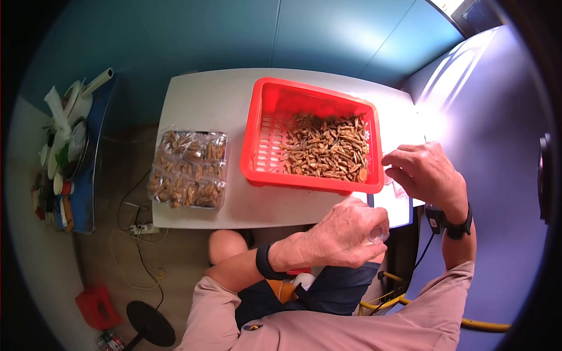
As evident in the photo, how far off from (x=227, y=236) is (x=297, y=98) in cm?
36.6

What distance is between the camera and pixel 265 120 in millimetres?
467

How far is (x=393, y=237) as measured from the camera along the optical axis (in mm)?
773

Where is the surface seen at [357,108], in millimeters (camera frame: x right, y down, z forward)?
(199, -176, 396)

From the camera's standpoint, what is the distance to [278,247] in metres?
0.239

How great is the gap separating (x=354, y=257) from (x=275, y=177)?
18.8cm

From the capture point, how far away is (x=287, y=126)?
449 mm

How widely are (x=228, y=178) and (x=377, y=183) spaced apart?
34.8cm

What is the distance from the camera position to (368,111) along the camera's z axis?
37.9 cm

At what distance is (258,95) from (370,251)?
1.100 ft

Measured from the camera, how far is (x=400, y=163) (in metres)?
0.193

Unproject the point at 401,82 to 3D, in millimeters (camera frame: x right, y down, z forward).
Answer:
(562, -439, 587)

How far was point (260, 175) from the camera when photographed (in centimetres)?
31.3

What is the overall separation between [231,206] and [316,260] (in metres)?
0.272

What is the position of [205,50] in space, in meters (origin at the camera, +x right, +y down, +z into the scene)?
(-0.257, -0.454, 0.476)

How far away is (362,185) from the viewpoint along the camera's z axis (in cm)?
33.6

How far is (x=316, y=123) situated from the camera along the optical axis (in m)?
0.448
